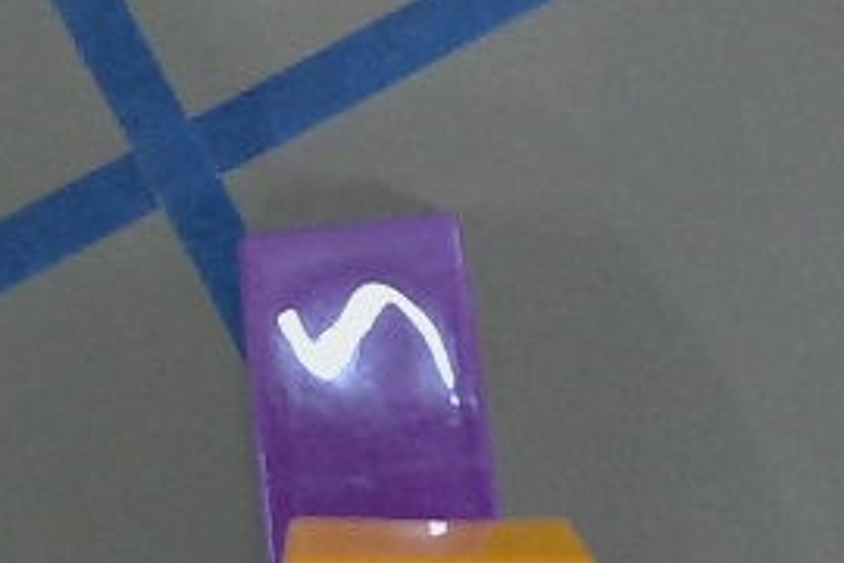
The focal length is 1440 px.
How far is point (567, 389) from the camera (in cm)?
22.0
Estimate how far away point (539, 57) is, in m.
0.220
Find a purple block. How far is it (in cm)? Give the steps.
Position in the image: (361, 311)
Opposite edges: (255, 402), (479, 376)
Size in pixels = sqrt((479 - 255)^2 + (402 - 376)^2) = 226 px
Actual size ≈ 3.0 cm
Distance = focal length * actual size / size in pixels = 1440 * 3.0 / 226 = 19.1 cm
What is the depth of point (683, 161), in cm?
22.0
